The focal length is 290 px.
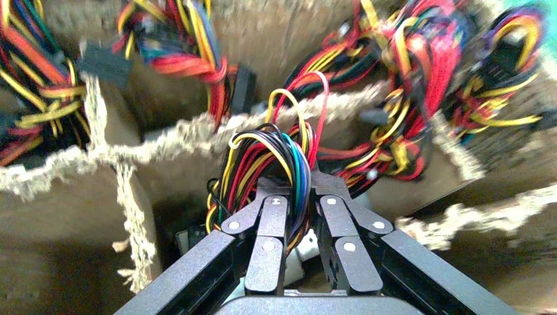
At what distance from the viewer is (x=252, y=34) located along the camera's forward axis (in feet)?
0.683

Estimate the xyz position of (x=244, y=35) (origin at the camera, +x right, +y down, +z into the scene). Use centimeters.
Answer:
(-2.6, -9.1, 20.6)

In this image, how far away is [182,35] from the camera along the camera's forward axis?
0.162m

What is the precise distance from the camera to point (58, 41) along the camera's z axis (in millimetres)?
161

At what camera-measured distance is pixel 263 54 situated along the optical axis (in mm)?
225

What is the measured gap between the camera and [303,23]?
21.5 centimetres

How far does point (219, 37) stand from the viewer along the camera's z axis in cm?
20.0

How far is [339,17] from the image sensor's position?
0.724 feet

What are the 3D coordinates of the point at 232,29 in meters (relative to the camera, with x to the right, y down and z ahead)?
(-0.033, -0.092, 0.200)

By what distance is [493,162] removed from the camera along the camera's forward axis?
21.7 centimetres

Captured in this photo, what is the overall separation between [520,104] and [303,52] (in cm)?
15.8

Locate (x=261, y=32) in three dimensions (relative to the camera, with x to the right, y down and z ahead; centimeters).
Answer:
(-1.4, -9.4, 20.9)

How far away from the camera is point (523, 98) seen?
189 mm
